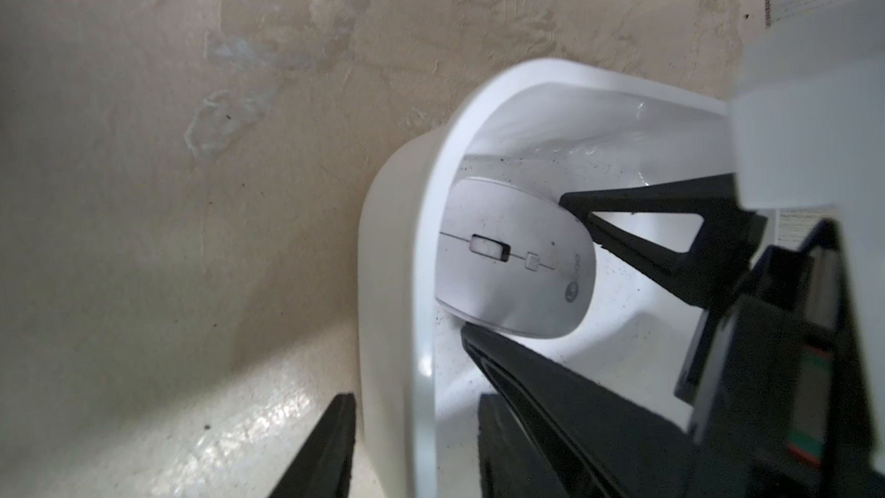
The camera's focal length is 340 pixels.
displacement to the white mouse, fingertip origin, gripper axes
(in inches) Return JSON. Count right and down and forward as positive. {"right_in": 1.7, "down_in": -0.3, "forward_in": 2.7}
